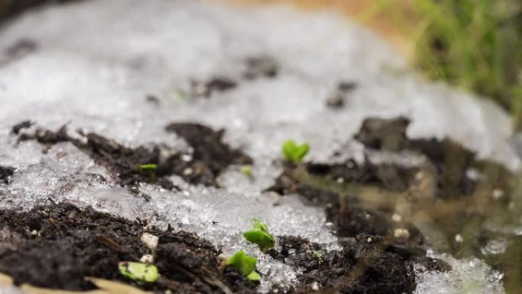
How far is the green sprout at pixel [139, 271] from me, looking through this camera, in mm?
approx. 248 millimetres

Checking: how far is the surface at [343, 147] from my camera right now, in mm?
approx. 353 millimetres

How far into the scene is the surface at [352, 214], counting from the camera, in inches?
approx. 12.2 inches

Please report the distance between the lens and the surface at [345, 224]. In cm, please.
approx. 30.3 centimetres

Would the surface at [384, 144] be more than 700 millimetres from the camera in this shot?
no

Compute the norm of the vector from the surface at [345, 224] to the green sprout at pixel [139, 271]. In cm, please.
approx. 8.6 centimetres

